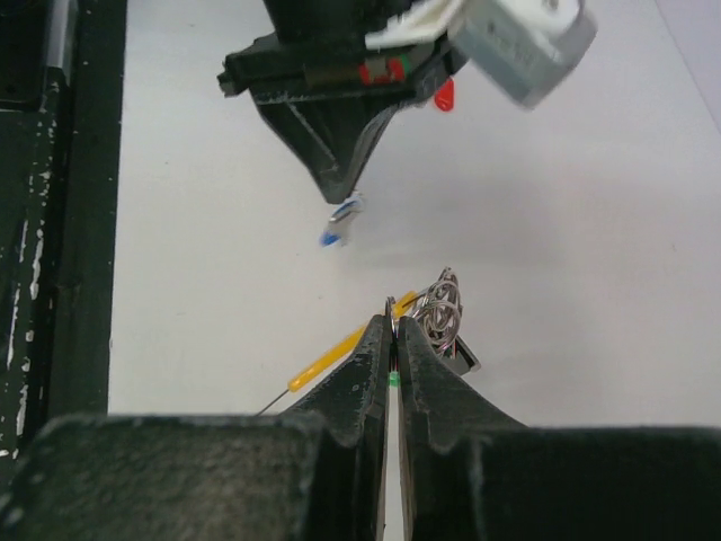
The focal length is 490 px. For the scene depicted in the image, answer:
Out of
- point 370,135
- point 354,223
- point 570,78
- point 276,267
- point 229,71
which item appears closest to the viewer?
point 229,71

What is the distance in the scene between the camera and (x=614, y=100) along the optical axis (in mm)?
564

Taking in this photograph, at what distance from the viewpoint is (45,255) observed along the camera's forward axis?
0.321m

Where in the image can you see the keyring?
(429, 321)

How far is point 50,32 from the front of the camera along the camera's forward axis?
1.254ft

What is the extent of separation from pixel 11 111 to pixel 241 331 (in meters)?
0.221

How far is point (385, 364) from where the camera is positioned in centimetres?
10.4

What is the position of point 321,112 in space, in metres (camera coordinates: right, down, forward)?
(-0.019, -0.078, 0.242)

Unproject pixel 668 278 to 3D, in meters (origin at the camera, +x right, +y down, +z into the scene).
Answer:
(0.316, 0.009, 0.470)

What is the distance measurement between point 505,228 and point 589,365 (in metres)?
0.141

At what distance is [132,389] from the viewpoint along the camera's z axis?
304mm

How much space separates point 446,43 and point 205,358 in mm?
239

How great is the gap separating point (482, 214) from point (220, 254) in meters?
0.229

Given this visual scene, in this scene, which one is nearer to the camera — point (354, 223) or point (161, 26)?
point (354, 223)

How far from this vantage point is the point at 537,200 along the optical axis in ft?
1.514

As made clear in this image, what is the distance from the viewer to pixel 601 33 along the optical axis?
615 millimetres

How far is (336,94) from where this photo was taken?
0.213 metres

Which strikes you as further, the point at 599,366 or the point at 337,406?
the point at 599,366
